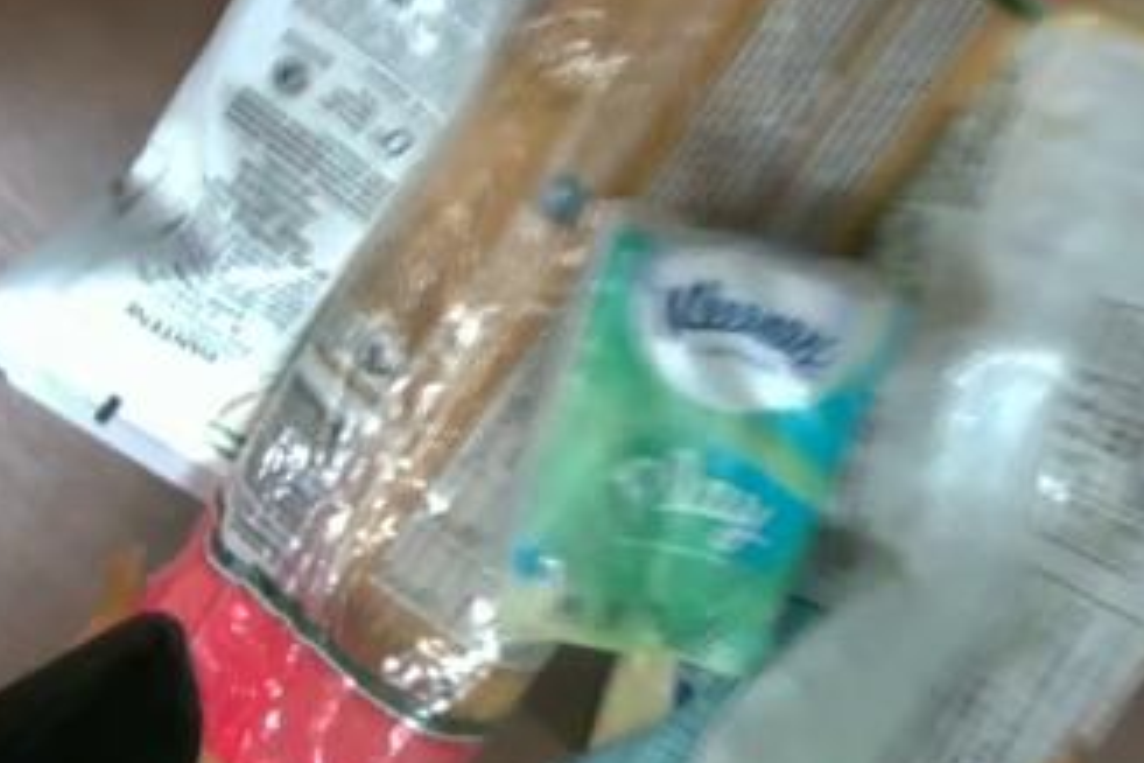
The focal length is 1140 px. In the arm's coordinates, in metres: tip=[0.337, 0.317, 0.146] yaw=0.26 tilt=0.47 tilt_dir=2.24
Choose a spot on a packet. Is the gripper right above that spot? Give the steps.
Packet: pixel (732, 337)
Where the gripper would land: (813, 472)
Offset right in the image ≈ -0.013 m
Offset up in the image ≈ 0.022 m
Image right, in the arm's axes = (cos(yaw), sin(yaw)) = (cos(0.26), sin(0.26)) = (0.966, 0.257)
Image up, in the arm's axes = (-sin(yaw), cos(yaw)) = (-0.257, 0.966)
Move = offset right × image right + offset up × image up = -0.013 × (0.966, 0.257) + 0.022 × (-0.257, 0.966) = (-0.018, 0.018) m
Goal = tip + move = (0.337, 0.317) + (-0.018, 0.018) = (0.319, 0.335) m
Distance to move = √((-0.018)² + 0.018²) = 0.025 m
Lined up (within 0.02 m)? 0.025 ≥ 0.02, so no
